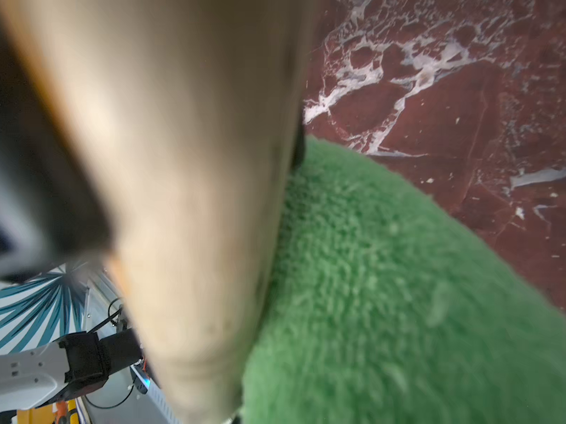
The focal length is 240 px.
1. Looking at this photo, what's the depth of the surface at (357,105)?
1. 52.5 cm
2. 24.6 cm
2
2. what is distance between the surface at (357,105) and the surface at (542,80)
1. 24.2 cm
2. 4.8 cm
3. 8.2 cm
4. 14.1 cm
4
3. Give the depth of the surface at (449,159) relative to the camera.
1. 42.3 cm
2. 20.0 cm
2
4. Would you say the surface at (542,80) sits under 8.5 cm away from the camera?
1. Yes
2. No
2
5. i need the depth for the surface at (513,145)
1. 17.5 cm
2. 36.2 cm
1
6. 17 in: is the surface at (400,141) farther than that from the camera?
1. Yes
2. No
2
